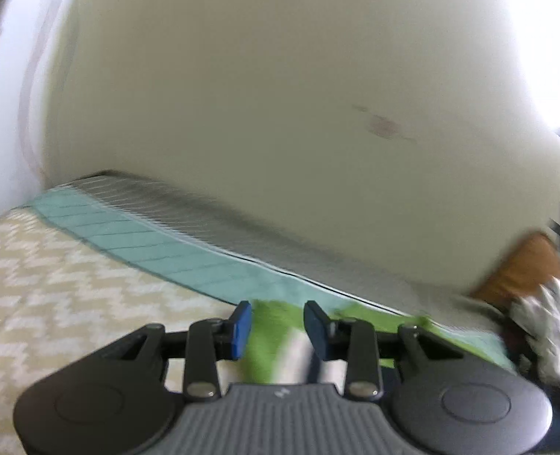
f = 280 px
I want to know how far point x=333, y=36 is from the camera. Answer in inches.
10.2
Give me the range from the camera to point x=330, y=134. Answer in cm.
31.7
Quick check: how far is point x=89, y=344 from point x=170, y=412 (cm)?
14.9
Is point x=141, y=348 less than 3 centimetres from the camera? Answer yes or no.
no
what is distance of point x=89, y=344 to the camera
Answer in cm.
14.1
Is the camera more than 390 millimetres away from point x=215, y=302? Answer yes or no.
no
